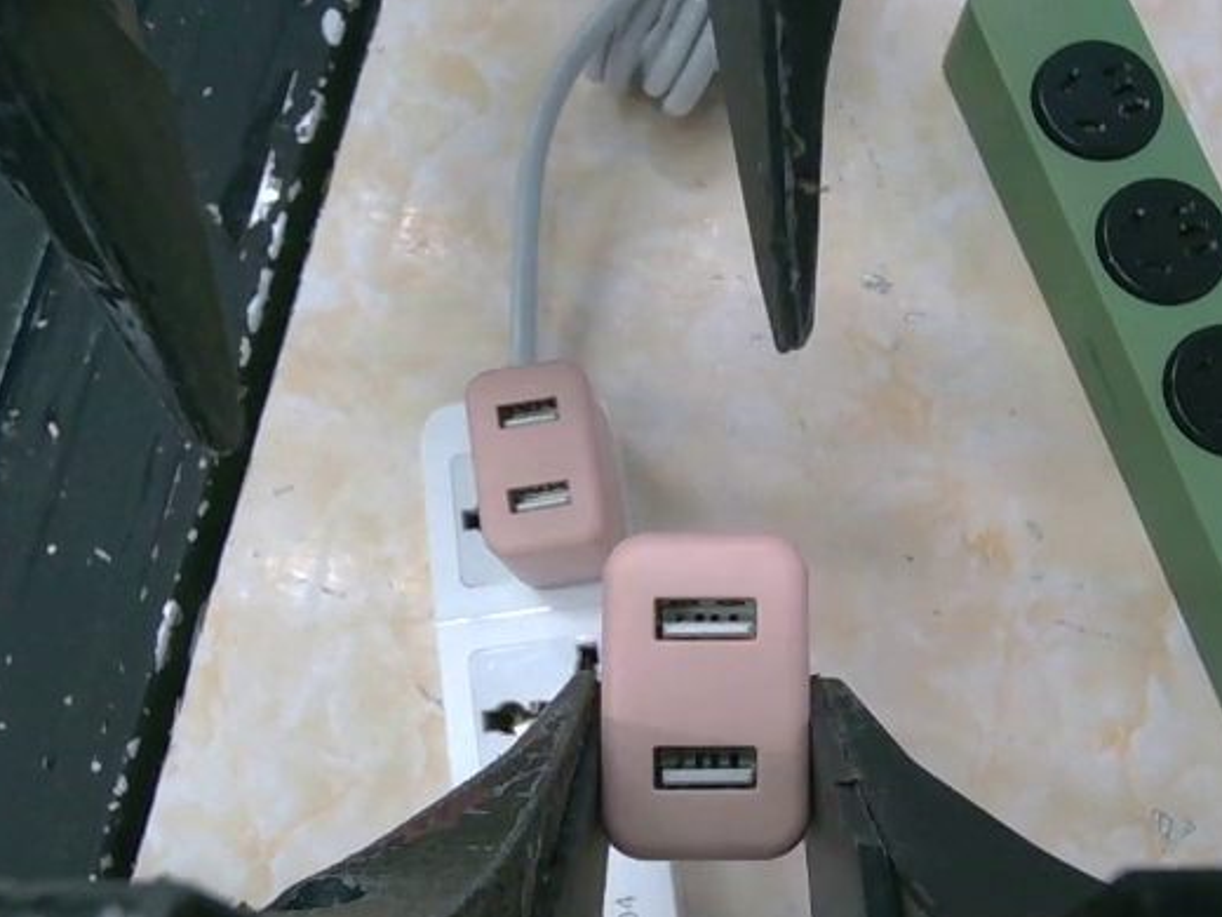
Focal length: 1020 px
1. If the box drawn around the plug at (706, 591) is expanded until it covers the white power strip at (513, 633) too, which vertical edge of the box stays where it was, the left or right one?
Right.
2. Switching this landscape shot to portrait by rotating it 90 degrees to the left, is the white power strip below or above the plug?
Below.
